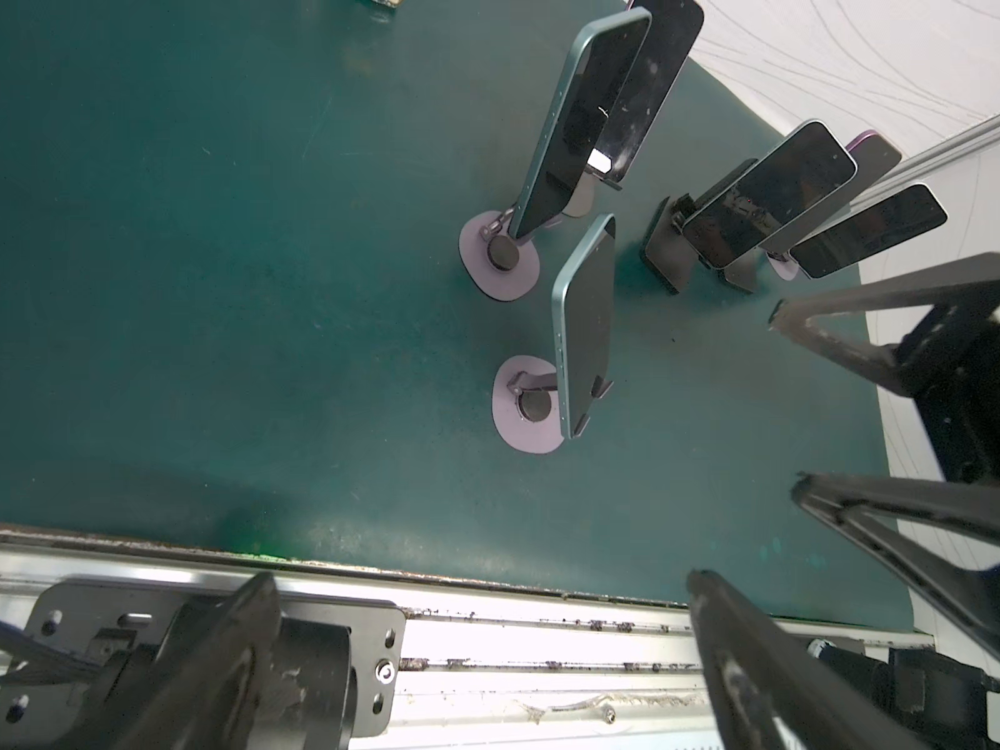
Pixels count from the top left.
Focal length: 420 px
Q: how far are the fingertips from the phone?
1. 5cm
2. 19cm
3. 12cm
4. 8cm
Answer: 2. 19cm
Is the separation between the stand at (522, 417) and the tool tip below 44cm?
1. No
2. Yes
Answer: 2. Yes
